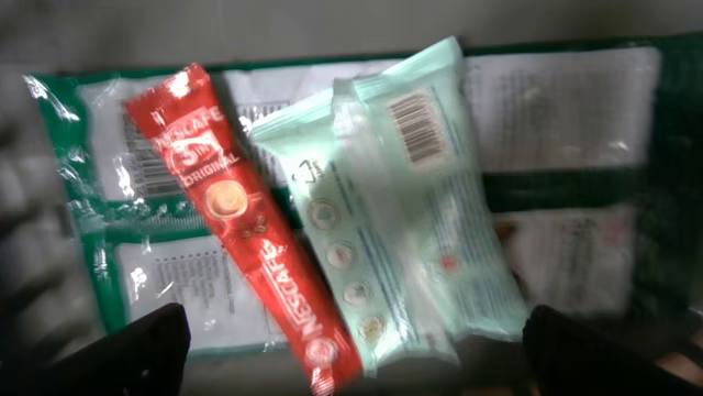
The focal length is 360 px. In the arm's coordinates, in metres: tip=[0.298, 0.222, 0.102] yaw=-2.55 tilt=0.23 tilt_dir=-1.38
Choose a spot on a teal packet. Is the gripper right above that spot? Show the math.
Teal packet: pixel (377, 224)
Going straight down, the gripper lands at: (338, 240)
Gap right in the image ≈ 0.017 m
Gap up in the image ≈ 0.007 m
Image right, in the arm's axes = (cos(yaw), sin(yaw)) = (cos(-2.55), sin(-2.55)) = (-0.830, -0.558)
Image up, in the arm's axes = (-sin(yaw), cos(yaw)) = (0.558, -0.830)
Move = gap right × image right + gap up × image up = 0.017 × (-0.830, -0.558) + 0.007 × (0.558, -0.830) = (-0.010, -0.015) m
Target = tip + move = (0.298, 0.222) + (-0.010, -0.015) = (0.288, 0.207) m
Length of the move = √((-0.010)² + (-0.015)²) = 0.018 m
Lined up (within 0.02 m)? 0.018 < 0.02, so yes
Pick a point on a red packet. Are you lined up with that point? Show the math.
Red packet: pixel (177, 114)
Going straight down, the gripper lands at: (338, 240)
Gap right in the image ≈ -0.067 m
Gap up in the image ≈ 0.053 m
Image right, in the arm's axes = (cos(yaw), sin(yaw)) = (cos(-2.55), sin(-2.55)) = (-0.830, -0.558)
Image up, in the arm's axes = (-sin(yaw), cos(yaw)) = (0.558, -0.830)
Move = gap right × image right + gap up × image up = -0.067 × (-0.830, -0.558) + 0.053 × (0.558, -0.830) = (0.085, -0.007) m
Target = tip + move = (0.298, 0.222) + (0.085, -0.007) = (0.383, 0.215) m
Length of the move = √(0.085² + (-0.007)²) = 0.085 m
Lined up (within 0.02 m)? 0.085 ≥ 0.02, so no
